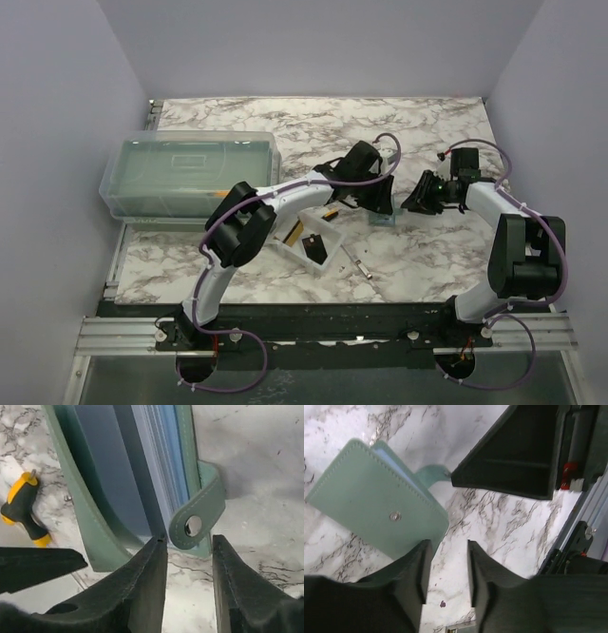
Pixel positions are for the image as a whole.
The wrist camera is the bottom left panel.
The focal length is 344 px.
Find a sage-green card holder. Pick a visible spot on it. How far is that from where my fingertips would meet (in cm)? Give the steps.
Where the fingertips would meet: pixel (189, 542), depth ≈ 14.9 cm
Sage-green card holder: pixel (126, 473), depth ≈ 18.3 cm
Ahead = object depth − fingertip depth = 18.3 − 14.9 = 3.4 cm
Right of the fingertips ≈ -3.5 cm
Down from the fingertips ≈ -3.2 cm
Straight-line distance = √(ahead² + right² + down²) = √(3.4² + (-3.5)² + (-3.2)²) = 5.8 cm
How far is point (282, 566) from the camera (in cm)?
18.3
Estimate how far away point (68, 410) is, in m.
0.184
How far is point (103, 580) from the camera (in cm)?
9.4
